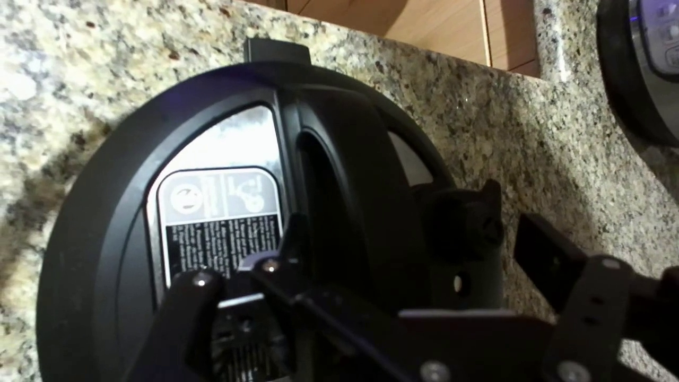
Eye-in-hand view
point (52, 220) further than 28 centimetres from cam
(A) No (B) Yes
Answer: A
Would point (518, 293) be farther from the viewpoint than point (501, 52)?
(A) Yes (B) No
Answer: B
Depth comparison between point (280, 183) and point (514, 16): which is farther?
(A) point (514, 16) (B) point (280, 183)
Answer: A
